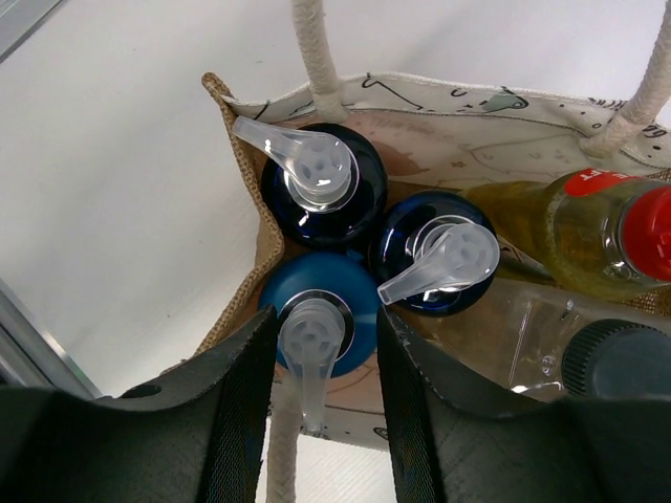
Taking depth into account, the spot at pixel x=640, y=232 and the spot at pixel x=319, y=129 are 11.8 cm apart.
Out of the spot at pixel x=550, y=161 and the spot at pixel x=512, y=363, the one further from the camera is the spot at pixel x=550, y=161.
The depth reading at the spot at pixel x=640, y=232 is 11.8 cm.
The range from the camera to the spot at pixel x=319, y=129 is 17.0 cm.
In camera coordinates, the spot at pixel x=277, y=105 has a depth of 15.8 cm.
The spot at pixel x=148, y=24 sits 31.2 cm from the camera.
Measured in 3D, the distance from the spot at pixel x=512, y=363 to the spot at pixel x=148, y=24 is 34.2 cm.
